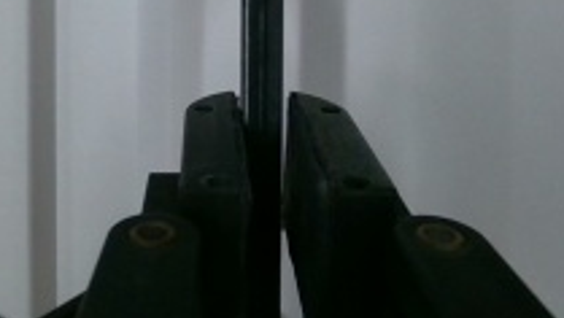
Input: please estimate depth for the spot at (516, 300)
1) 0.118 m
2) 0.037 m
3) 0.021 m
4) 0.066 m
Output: 4) 0.066 m
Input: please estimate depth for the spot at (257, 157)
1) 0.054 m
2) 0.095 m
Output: 2) 0.095 m
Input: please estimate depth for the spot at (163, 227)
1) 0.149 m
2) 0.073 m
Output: 2) 0.073 m
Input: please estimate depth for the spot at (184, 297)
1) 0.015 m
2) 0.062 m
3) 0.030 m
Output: 2) 0.062 m
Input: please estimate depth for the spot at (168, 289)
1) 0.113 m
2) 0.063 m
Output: 2) 0.063 m
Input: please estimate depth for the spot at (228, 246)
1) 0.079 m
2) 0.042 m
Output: 1) 0.079 m
